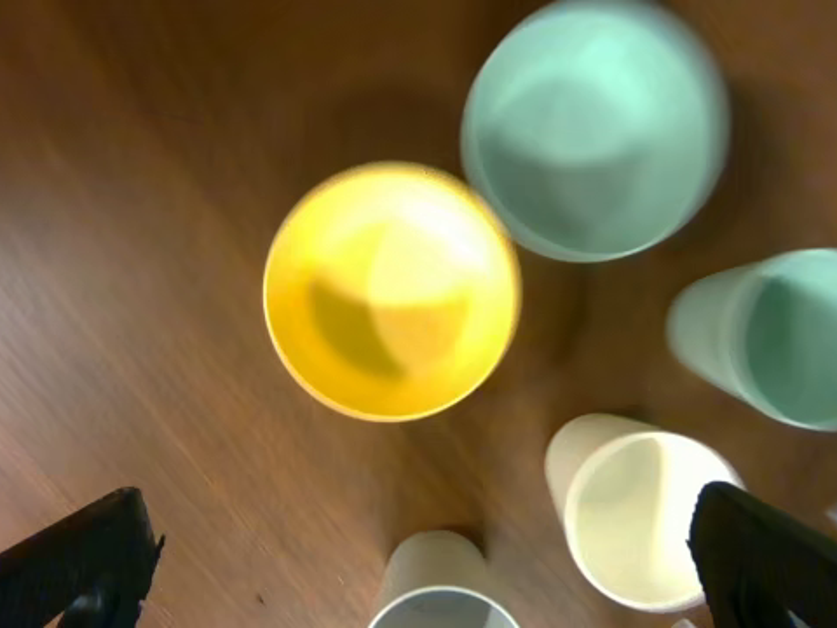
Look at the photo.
Operator: Gripper tips nearest to the pale green bowl located at <595, 121> or the yellow bowl located at <389, 269>?
Robot: the yellow bowl
